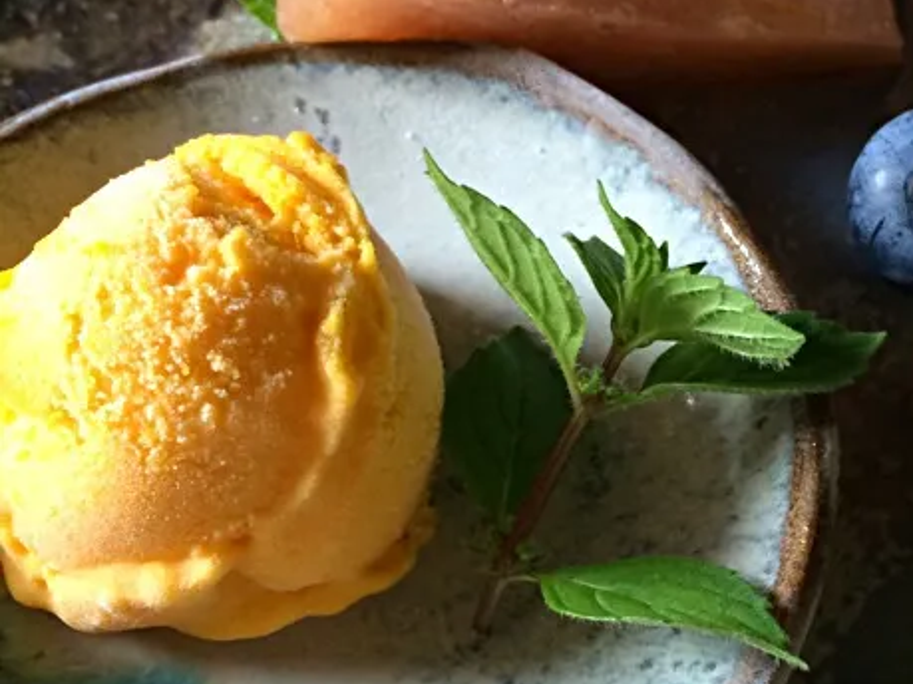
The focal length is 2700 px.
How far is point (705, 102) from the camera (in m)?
0.240
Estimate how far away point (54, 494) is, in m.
0.196
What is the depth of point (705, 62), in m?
0.235
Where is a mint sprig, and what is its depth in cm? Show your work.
Pixel: (569, 394)
Endpoints: (601, 191), (657, 625)
Size in the image = √((657 - 601)² + (625 - 191)²) = 438 px
True size ≈ 3.3 cm
Depth = focal length × true size / size in the image = 2700 × 3.3 / 438 = 20.3 cm
